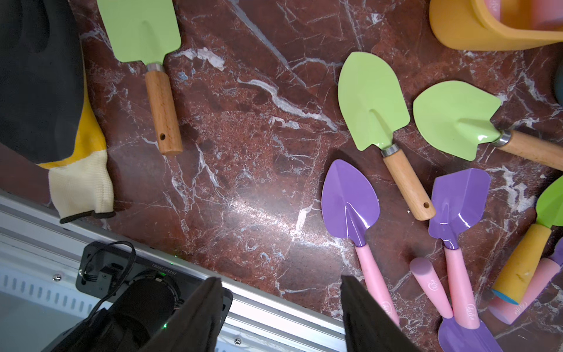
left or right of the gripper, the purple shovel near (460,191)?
right

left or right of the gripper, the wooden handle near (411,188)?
right

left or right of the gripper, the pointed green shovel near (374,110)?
right

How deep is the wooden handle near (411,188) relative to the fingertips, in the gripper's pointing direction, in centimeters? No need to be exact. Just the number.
13

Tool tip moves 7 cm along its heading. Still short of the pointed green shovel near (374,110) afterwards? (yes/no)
Yes

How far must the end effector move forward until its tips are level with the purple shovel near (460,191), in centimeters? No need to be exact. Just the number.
14

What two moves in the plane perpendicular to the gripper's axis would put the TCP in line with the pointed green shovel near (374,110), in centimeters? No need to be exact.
11 to the right, then 5 up

